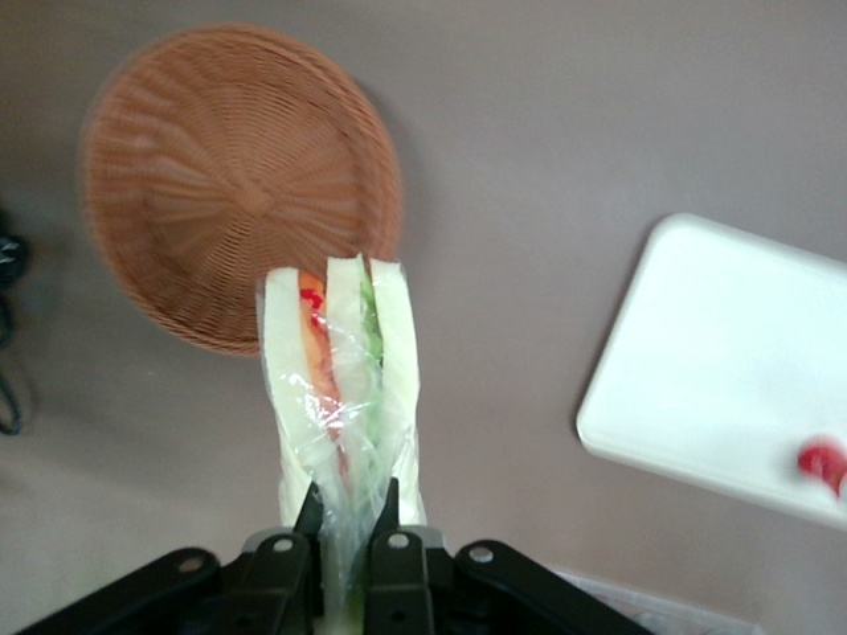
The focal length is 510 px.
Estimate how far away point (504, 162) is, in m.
0.51
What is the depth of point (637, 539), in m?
0.62
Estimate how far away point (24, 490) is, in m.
0.61
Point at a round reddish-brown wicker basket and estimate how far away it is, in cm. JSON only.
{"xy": [240, 158], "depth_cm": 50.1}
